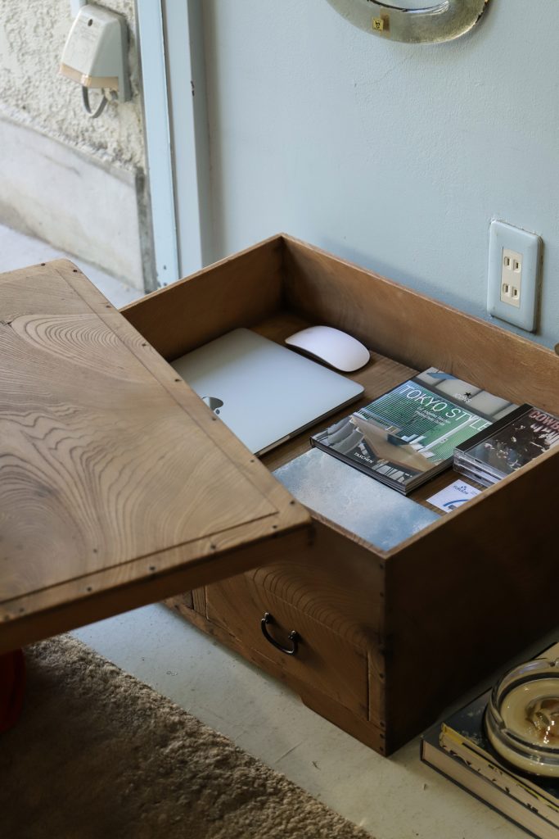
Next: the spot at pixel <78, 11> or the wooden drawer @ <310, 647>, which is closer to the camera?
=> the wooden drawer @ <310, 647>
What's the distance from my viewpoint to the silver laptop @ <263, 387> in m? Roughly is fine.
=> about 1.8 m
What's the distance between the white magic mouse @ <331, 347> and the spot at pixel <78, 11> in m? Roughly is fine.
=> about 0.6 m
Distance of the white magic mouse @ <331, 347> from the lens in m? Roughly is fine.
=> about 1.8 m
